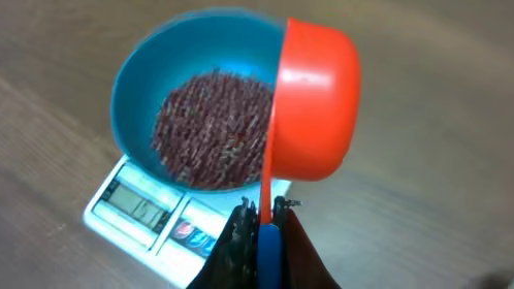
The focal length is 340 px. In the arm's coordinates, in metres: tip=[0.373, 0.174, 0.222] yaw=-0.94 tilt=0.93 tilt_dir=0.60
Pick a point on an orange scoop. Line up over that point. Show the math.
Orange scoop: at (319, 76)
Where the gripper would land: (262, 265)
Offset right in the picture ≈ 0.014 m
Offset up in the picture ≈ 0.044 m
Picture right, in the arm's axes = (cos(yaw), sin(yaw)) = (cos(-0.94), sin(-0.94)) = (0.590, -0.808)
Picture up, in the arm's axes = (-sin(yaw), cos(yaw)) = (0.808, 0.590)
Move = offset right × picture right + offset up × picture up = 0.014 × (0.590, -0.808) + 0.044 × (0.808, 0.590) = (0.044, 0.015) m
New position = tip + move = (0.373, 0.174) + (0.044, 0.015) = (0.417, 0.189) m
Distance to move = √(0.044² + 0.015²) = 0.046 m
Lined up before moving (within 0.02 m)? 0.046 ≥ 0.02, so no
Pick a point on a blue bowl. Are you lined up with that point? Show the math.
Blue bowl: at (227, 39)
Where the gripper would land: (262, 265)
Offset right in the picture ≈ -0.040 m
Offset up in the picture ≈ 0.194 m
Picture right, in the arm's axes = (cos(yaw), sin(yaw)) = (cos(-0.94), sin(-0.94)) = (0.590, -0.808)
Picture up, in the arm's axes = (-sin(yaw), cos(yaw)) = (0.808, 0.590)
Move = offset right × picture right + offset up × picture up = -0.040 × (0.590, -0.808) + 0.194 × (0.808, 0.590) = (0.133, 0.147) m
New position = tip + move = (0.373, 0.174) + (0.133, 0.147) = (0.506, 0.321) m
Distance to move = √(0.133² + 0.147²) = 0.198 m
Lined up (within 0.02 m)? 0.198 ≥ 0.02, so no
